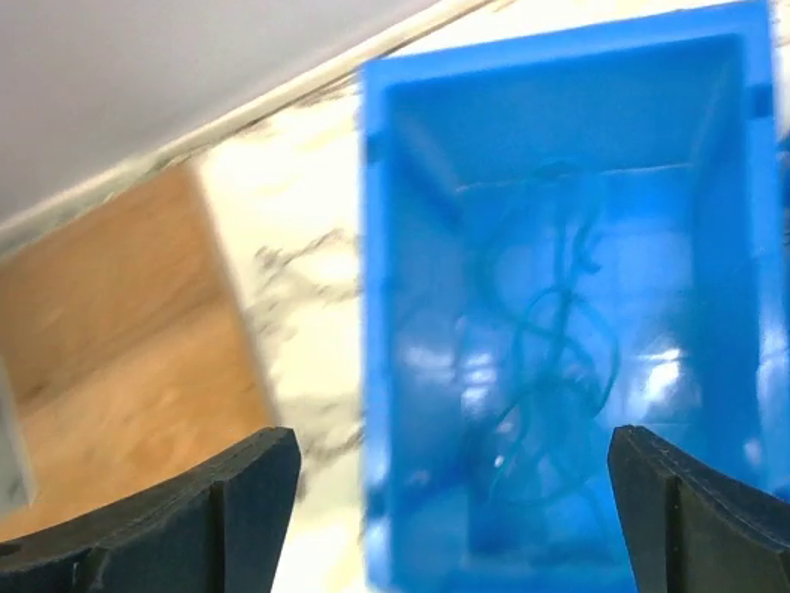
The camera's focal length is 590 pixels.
Robot, how far forward along the tool axis is the blue bin seen at column 570, row 330 from your fingertips?
(A) 8.4 in (B) 5.3 in
Answer: (B) 5.3 in
Could you work out how far sideways the hand needs to shift to line up with the blue bin seen at column 570, row 330?
(A) right by 2.2 in (B) left by 2.2 in
Answer: (A) right by 2.2 in
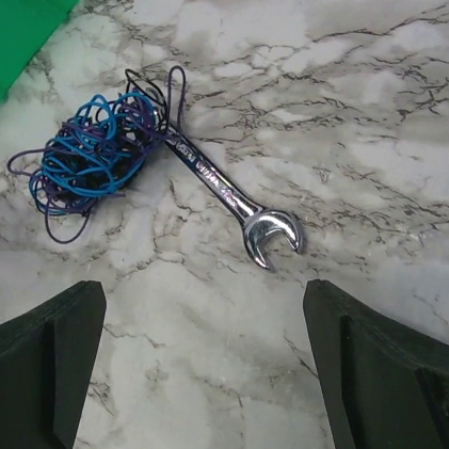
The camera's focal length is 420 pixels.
Robot, how far forward along the tool axis is the wrench seen at column 234, row 195 from your fingertips?
(A) 2.9 in (B) 1.4 in
Answer: (A) 2.9 in
Could you work out how far sideways the hand needs to shift to line up with the wrench seen at column 234, row 195?
Answer: Right by 0.5 in.
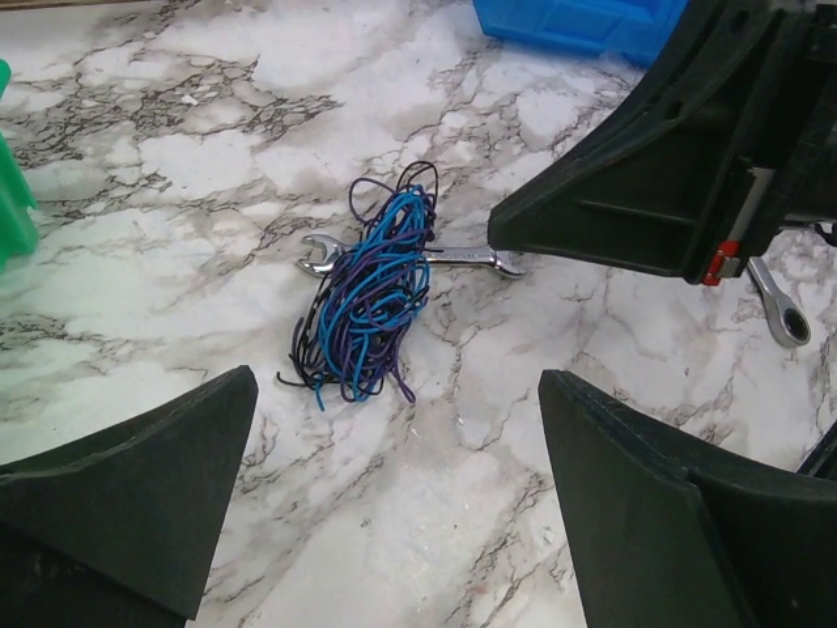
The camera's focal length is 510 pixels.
Robot, how far forward along the tool axis is the silver wrench seen at column 464, row 258 from your fingertips?
(A) 6.0 in (B) 8.7 in (C) 4.2 in
Answer: (A) 6.0 in
Could you work out how far sideways the hand needs to shift to line up with the silver wrench seen at column 464, row 258?
(A) left by 1.3 in (B) right by 1.3 in
Answer: (B) right by 1.3 in
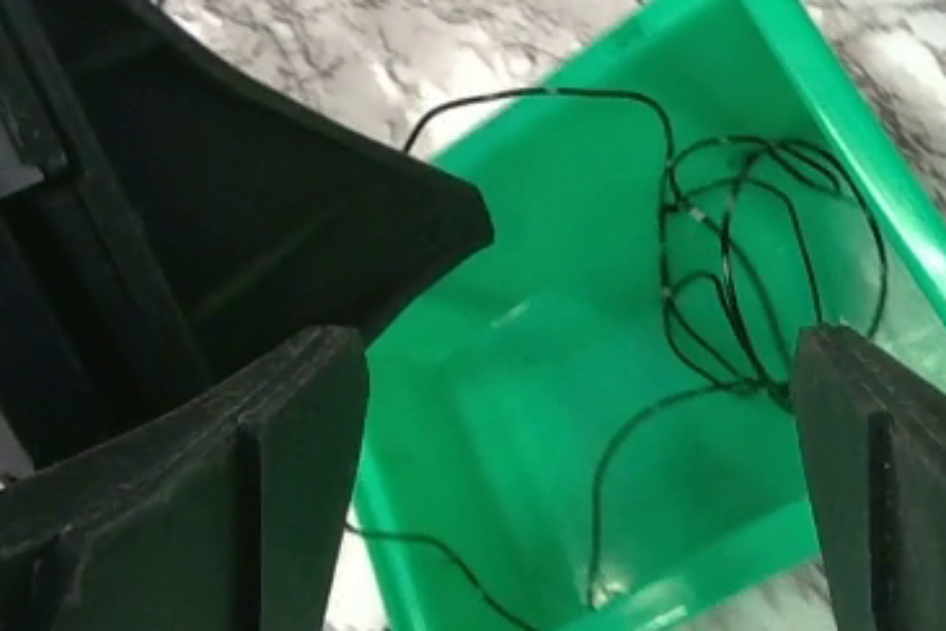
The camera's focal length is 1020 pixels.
Robot, how far forward along the tool axis is the green bin seen at column 538, row 448 from your fingertips?
(A) 1.4 in (B) 0.5 in (C) 2.3 in (D) 0.8 in
Answer: (C) 2.3 in
Could you work out how far sideways the hand needs to shift to line up with the green bin seen at column 538, row 448?
Answer: Left by 0.7 in.
